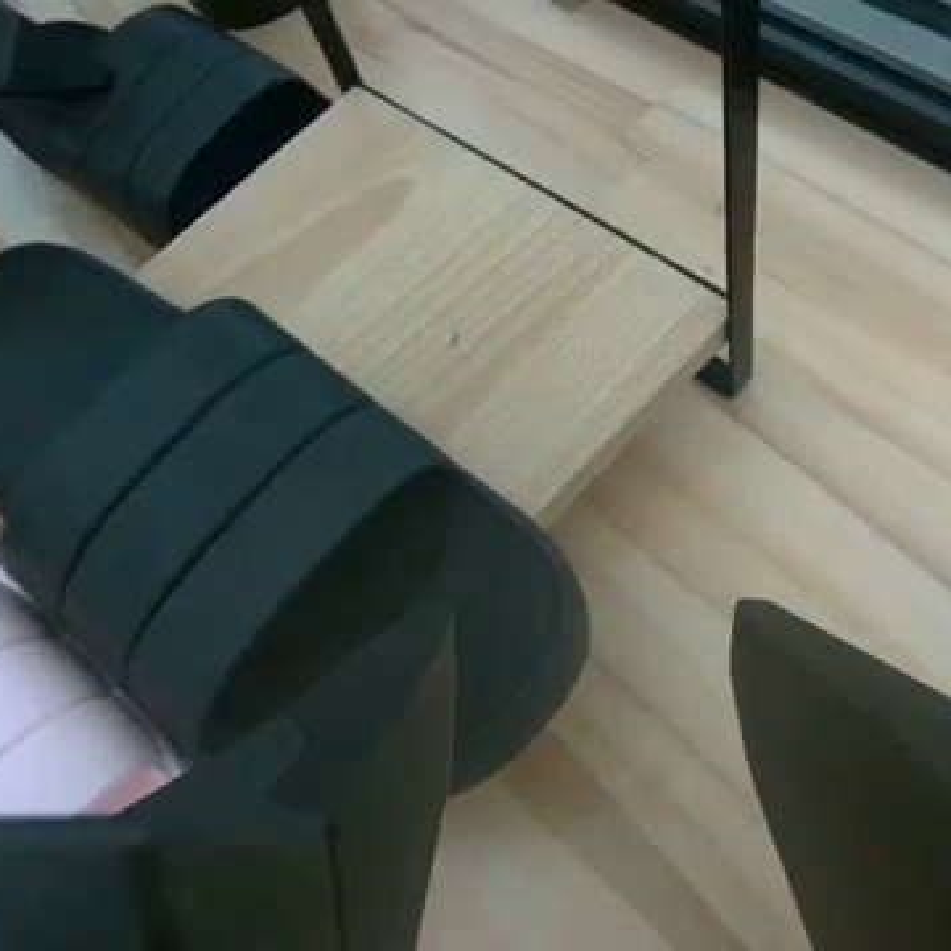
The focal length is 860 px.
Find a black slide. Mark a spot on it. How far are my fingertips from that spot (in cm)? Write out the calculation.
Where the fingertips would meet: at (611, 628), depth: about 10.9 cm
Black slide: at (241, 516), depth: about 19.9 cm
Ahead = object depth - fingertip depth = 19.9 - 10.9 = 9.0 cm
Right of the fingertips: about -7.7 cm
Down from the fingertips: about -1.1 cm
Straight-line distance = sqrt(ahead^2 + right^2 + down^2) = sqrt(9.0^2 + (-7.7)^2 + (-1.1)^2) = 11.9 cm
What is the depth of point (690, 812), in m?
0.245
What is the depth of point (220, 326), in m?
0.213
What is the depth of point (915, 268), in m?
0.311
